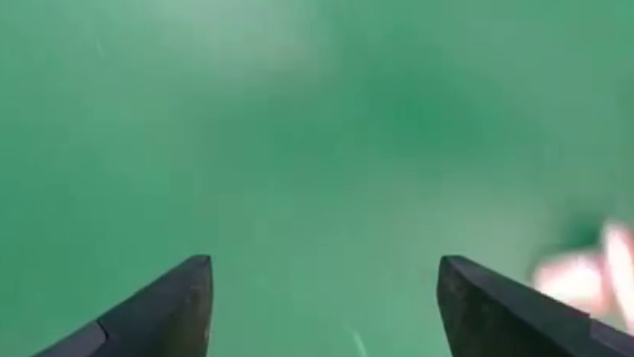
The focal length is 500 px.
**What's the range from the camera to the spot at (583,3)? Reply in plain English.**
It's about 165 mm away.

**Which object has the greater depth, the spot at (534,328) or the spot at (484,48)? Reply in plain English.**
The spot at (484,48) is the more distant one.

**Okay, the spot at (341,337) versus the spot at (425,27): which one's closer to the camera? Reply in plain English.**
Looks like the spot at (425,27).

**Judge whether the spot at (410,278) lies more than 100 mm away from the camera.**
yes

**Say how far the spot at (484,48) is from the spot at (341,337). Reply in plain English.**
That's roughly 120 mm.

**Is the spot at (163,121) less than 360 mm out from the lens?**
yes

